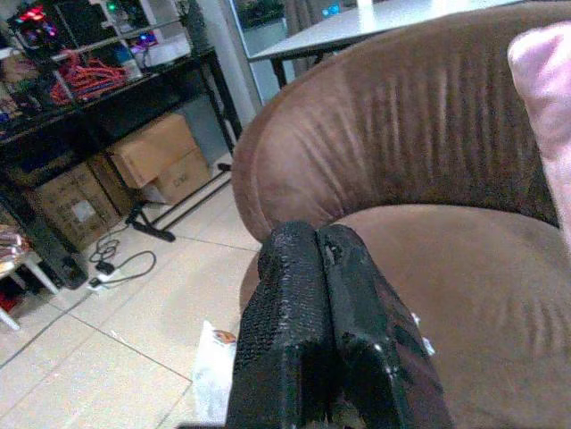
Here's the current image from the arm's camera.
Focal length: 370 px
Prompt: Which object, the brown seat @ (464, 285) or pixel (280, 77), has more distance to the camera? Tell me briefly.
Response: pixel (280, 77)

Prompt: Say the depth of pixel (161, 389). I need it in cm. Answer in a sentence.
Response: I'd say 105.8 centimetres.

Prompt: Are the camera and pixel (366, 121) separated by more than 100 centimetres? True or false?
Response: False

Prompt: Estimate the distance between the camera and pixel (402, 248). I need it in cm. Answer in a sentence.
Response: It's roughly 68.2 centimetres from the lens.

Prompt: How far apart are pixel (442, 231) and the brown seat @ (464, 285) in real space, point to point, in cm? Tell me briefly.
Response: Straight line: 15.8 centimetres.

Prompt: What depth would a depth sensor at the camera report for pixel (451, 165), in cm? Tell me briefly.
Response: Roughly 74.3 centimetres.

